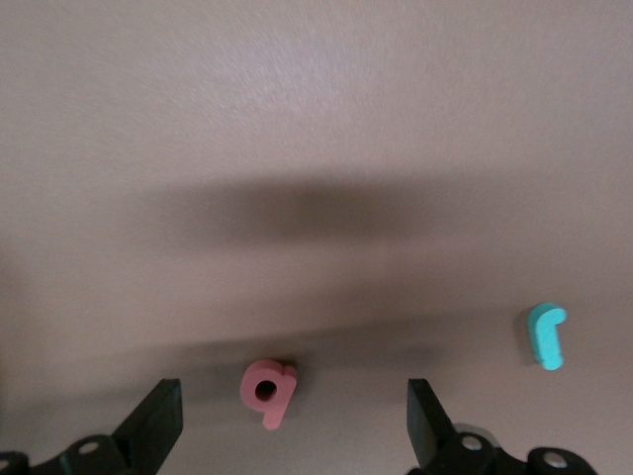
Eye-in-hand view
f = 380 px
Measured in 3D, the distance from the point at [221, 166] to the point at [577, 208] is 0.163 m.
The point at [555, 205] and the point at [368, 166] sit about 0.089 m from each other.
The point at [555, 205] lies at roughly 0.175 m from the camera.
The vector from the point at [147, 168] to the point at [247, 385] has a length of 0.110 m.
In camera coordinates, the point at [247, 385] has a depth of 0.183 m.
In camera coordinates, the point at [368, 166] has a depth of 0.167 m.
